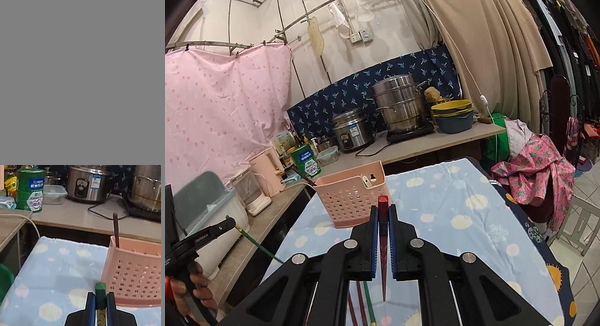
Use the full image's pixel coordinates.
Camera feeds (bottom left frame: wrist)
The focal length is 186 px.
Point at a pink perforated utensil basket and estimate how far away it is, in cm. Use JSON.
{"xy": [142, 275], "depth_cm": 38.4}
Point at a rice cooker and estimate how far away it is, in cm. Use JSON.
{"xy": [88, 178], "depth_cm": 92.3}
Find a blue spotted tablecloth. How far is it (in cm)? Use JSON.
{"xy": [52, 294], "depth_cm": 40.2}
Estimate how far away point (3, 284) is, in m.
0.688
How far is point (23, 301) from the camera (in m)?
0.366
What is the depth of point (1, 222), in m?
0.580
